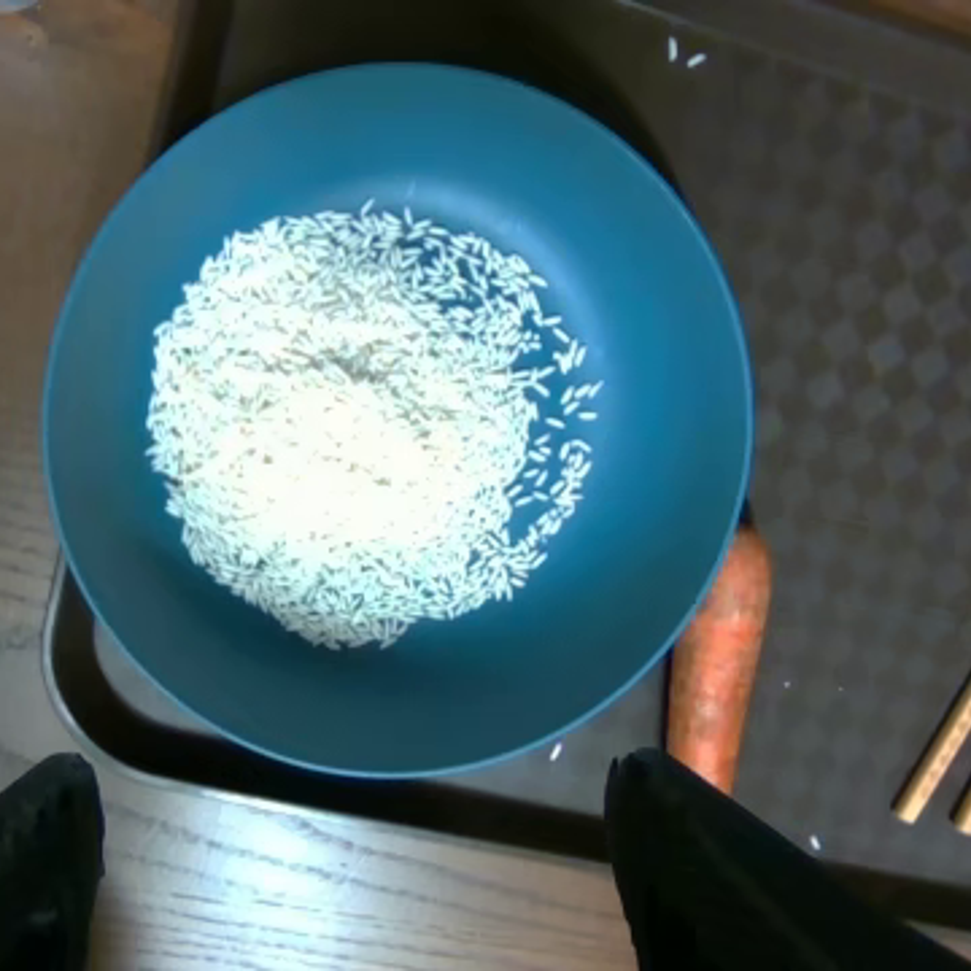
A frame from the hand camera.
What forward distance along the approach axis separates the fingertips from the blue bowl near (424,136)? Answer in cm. 21.2 centimeters
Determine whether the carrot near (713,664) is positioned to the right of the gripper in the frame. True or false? True
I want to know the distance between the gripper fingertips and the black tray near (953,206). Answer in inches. 12.6 inches
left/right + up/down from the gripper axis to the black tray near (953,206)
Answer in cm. Right by 20.7 centimeters, up by 2.7 centimeters
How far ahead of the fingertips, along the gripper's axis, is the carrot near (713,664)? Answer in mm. 165 millimeters
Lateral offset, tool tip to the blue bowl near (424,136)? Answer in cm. Right by 2.0 centimeters
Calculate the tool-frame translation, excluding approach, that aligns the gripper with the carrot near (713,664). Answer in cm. Right by 11.9 centimeters, down by 10.9 centimeters
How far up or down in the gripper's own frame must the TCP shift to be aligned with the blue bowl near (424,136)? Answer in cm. Up by 5.1 centimeters
